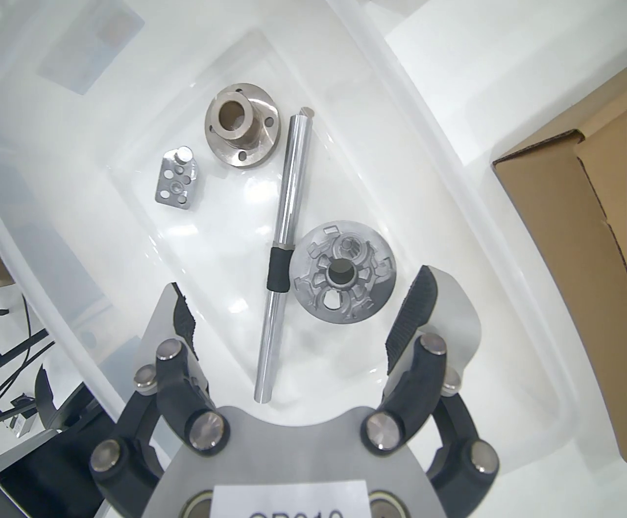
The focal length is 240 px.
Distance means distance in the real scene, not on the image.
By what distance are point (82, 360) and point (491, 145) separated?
42.2cm

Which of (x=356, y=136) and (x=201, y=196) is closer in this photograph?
(x=356, y=136)

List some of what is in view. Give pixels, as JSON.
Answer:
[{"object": "clear tray", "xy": [426, 126]}]

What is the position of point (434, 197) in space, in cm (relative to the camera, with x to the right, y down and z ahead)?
(9.3, -4.3, 16.9)

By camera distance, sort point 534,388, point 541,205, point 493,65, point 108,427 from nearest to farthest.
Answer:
point 541,205
point 493,65
point 534,388
point 108,427

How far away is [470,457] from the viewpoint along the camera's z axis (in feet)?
0.200

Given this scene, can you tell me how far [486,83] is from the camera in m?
0.150

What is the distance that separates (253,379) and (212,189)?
168 millimetres

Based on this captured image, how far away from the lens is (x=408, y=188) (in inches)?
6.70

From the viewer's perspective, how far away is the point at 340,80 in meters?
0.162

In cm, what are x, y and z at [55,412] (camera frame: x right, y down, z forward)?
(-63.7, 39.1, 54.3)

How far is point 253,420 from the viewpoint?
0.199 feet

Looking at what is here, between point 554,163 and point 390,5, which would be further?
point 390,5

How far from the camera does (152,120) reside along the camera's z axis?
0.606 feet

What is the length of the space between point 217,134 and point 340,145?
0.091 m

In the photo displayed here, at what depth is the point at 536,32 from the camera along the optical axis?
0.454 ft

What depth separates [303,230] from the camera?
0.185m

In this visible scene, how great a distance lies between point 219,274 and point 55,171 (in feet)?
0.614
